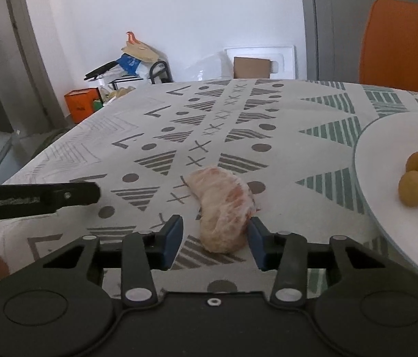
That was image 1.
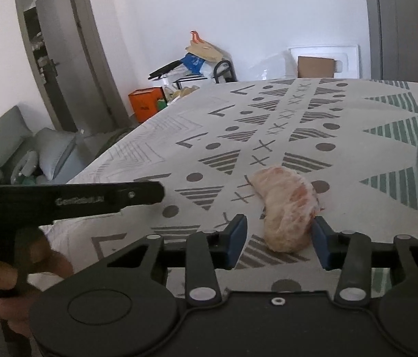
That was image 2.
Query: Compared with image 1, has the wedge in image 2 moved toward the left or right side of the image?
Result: Right
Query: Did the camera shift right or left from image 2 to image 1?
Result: Right
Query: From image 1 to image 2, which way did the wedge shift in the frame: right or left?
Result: Right
